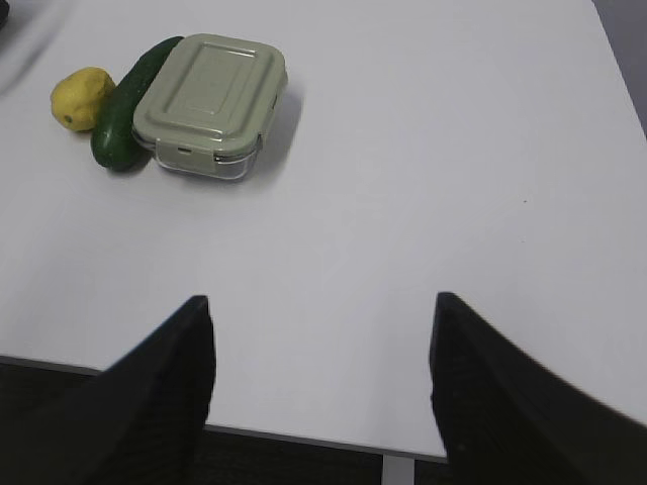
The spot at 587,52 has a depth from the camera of 57.1 centimetres.
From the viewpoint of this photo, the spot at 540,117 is 50.1 centimetres away.
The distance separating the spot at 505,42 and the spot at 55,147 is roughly 48.2 centimetres.
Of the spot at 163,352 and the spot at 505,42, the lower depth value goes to the spot at 163,352.
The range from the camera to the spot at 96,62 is 50.1 centimetres.
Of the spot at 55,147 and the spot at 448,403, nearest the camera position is the spot at 448,403.
